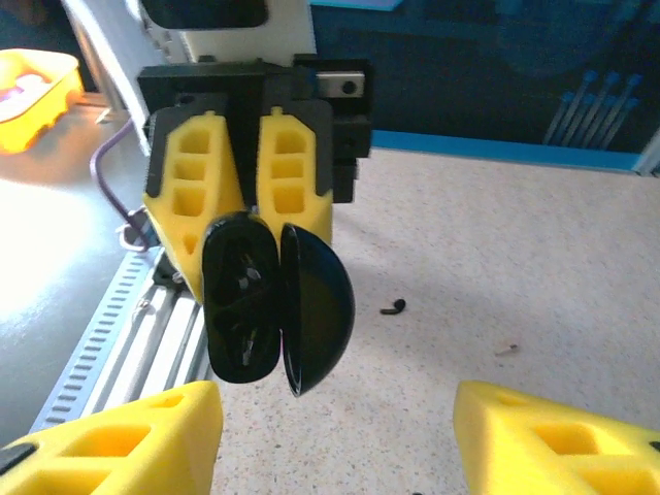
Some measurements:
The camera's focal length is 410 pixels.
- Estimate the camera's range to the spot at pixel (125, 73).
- 40 cm
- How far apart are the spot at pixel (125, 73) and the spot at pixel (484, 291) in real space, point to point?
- 48 cm
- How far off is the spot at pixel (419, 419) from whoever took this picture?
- 41 cm
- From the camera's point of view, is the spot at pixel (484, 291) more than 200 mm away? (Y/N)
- Y
